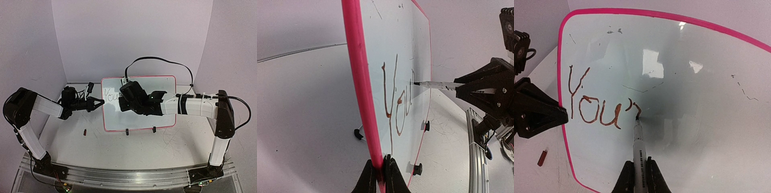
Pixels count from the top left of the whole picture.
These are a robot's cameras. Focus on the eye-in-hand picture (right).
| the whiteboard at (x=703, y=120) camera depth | 5 inches |
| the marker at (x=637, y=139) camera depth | 4 inches |
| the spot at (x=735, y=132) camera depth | 5 inches |
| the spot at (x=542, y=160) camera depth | 11 inches |
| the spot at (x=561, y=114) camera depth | 6 inches |
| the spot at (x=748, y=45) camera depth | 4 inches |
